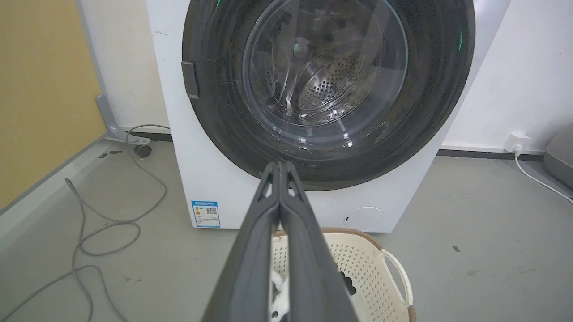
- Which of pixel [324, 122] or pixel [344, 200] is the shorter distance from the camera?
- Pixel [324, 122]
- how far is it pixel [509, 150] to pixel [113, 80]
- 197.2 cm
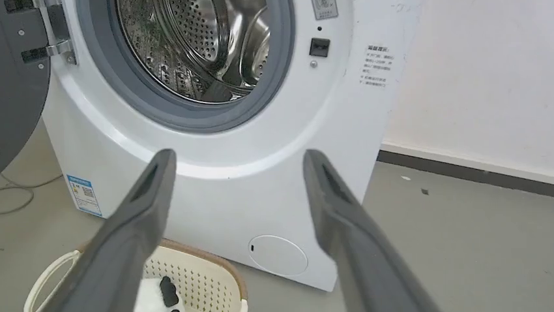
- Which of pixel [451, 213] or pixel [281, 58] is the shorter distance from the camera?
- Pixel [281, 58]
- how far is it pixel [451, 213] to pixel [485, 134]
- 23.3 cm
